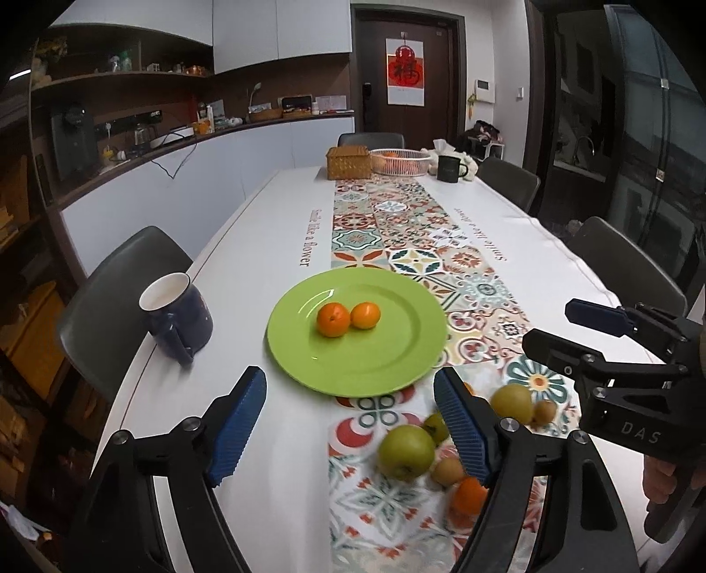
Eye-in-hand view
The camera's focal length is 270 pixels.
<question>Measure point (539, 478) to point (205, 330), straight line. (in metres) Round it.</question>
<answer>Point (205, 330) lies at a distance from point (539, 478) of about 0.43 m.</answer>
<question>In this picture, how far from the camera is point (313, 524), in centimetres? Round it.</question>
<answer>The camera sees point (313, 524) at a depth of 17 cm.</answer>
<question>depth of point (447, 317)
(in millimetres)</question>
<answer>The range from the camera to point (447, 317) is 353 mm.</answer>
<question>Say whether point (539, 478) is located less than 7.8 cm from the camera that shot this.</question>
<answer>no</answer>
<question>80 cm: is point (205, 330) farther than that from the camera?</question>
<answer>no</answer>
